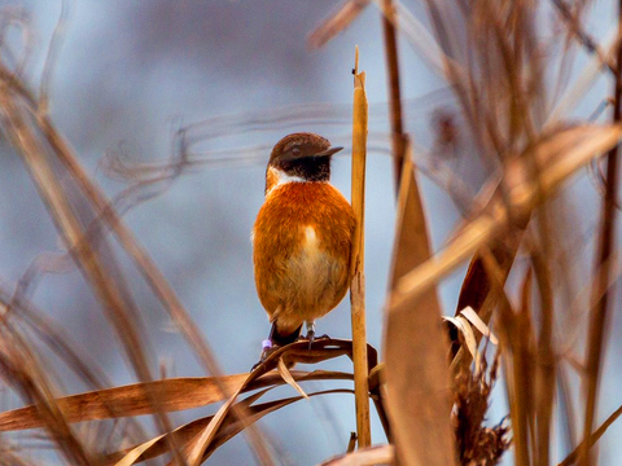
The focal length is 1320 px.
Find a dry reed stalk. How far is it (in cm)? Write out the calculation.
Location: (358, 256)
Opposite edges: (358, 51), (362, 447)
Size in pixels = sqrt((362 - 358)^2 + (447 - 51)^2) = 396 px
Actual size ≈ 18.5 cm
Depth = focal length * actual size / size in pixels = 1320 * 18.5 / 396 = 61.7 cm
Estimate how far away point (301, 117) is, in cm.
58.0
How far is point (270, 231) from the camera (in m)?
0.902
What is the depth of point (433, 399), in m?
0.531
